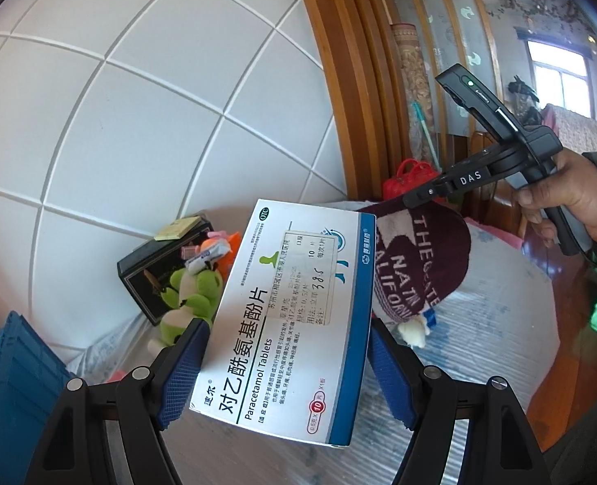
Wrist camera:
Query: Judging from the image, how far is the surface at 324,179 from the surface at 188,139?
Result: 59.8 centimetres.
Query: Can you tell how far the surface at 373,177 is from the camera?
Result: 108.5 centimetres.
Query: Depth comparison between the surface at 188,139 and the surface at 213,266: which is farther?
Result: The surface at 188,139.
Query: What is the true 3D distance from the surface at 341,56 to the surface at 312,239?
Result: 98.6 centimetres.
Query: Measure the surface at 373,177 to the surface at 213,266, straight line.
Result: 85.3 centimetres.
